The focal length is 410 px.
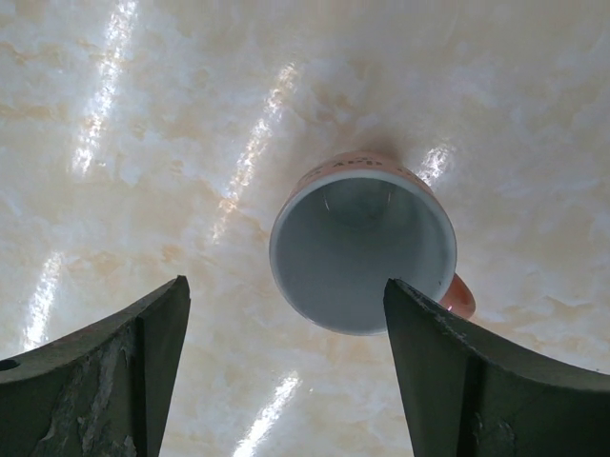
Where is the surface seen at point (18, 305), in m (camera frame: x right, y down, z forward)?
(-0.206, 0.055, 0.289)

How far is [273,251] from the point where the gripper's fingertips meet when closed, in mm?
15

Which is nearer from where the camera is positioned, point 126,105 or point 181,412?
point 126,105

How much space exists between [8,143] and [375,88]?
220 mm

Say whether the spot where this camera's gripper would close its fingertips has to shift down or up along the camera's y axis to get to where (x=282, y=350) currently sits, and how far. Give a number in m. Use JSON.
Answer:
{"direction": "down", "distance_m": 0.062}

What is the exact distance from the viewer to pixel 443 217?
145mm

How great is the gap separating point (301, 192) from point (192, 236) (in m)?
0.13

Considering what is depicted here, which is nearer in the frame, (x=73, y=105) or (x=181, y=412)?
(x=73, y=105)

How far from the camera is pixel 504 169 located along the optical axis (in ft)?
0.73

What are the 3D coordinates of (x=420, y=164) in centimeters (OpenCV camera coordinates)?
(6.3, -3.5, 22.5)

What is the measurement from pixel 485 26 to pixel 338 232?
0.411 feet

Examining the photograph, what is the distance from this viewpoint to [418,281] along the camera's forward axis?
169 millimetres

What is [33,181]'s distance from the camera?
253mm

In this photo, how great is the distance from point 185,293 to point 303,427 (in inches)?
8.16

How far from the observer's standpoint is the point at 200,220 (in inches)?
9.87

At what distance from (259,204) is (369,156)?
8.0cm

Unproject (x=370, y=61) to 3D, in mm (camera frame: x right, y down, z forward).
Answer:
(33, -85, 209)

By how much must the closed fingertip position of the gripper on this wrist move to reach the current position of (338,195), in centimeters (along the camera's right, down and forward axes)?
(2.6, -4.0, 8.5)

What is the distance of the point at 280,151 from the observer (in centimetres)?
23.0

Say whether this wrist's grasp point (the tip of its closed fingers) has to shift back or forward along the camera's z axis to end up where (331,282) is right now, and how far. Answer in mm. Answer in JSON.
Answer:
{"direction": "forward", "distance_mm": 32}

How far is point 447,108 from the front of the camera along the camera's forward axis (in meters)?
0.21

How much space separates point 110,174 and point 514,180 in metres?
0.23

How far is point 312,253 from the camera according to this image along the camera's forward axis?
0.19 metres

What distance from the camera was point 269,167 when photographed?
235 millimetres

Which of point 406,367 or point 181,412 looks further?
point 181,412

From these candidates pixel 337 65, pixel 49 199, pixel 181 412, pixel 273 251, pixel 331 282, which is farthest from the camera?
pixel 181 412

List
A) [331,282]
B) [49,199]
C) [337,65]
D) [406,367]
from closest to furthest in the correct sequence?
1. [406,367]
2. [331,282]
3. [337,65]
4. [49,199]
